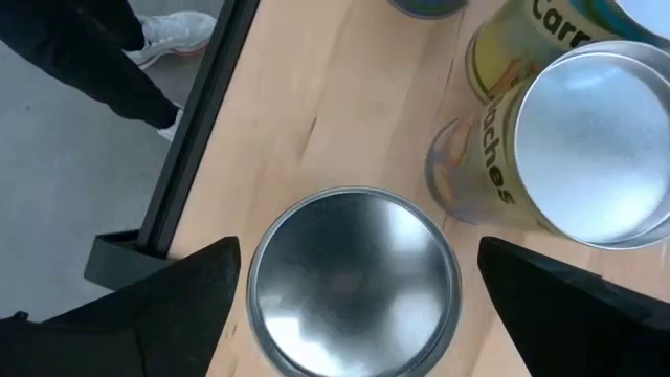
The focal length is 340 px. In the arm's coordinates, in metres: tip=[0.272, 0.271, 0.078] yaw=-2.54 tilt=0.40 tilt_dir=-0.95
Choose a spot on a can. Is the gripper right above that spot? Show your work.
Can: pixel (354, 282)
Spot straight below the gripper: (366, 248)
Gap right in the image ~ -0.004 m
Gap up in the image ~ -0.012 m
Image right, in the arm's axes = (cos(yaw), sin(yaw)) = (cos(-2.54), sin(-2.54)) = (-0.824, -0.566)
Image up, in the arm's axes = (-sin(yaw), cos(yaw)) = (0.566, -0.824)
Move = gap right * image right + gap up * image up = -0.004 * (-0.824, -0.566) + (-0.012) * (0.566, -0.824) = (-0.003, 0.012) m
New position = tip + move = (0.272, 0.271) + (-0.003, 0.012) = (0.269, 0.283) m
Distance to move = sqrt((-0.003)**2 + 0.012**2) = 0.012 m
Lined up (within 0.02 m)? 0.012 < 0.02, so yes
